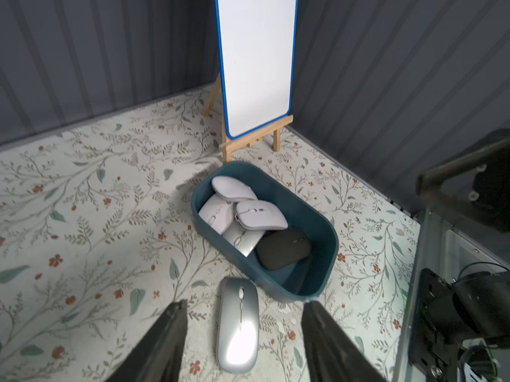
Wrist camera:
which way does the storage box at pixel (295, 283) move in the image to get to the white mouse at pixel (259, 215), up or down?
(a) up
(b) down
a

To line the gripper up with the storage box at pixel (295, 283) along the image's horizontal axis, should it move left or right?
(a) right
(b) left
a

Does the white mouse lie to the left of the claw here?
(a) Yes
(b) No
b

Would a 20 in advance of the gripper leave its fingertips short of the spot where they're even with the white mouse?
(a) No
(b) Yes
a

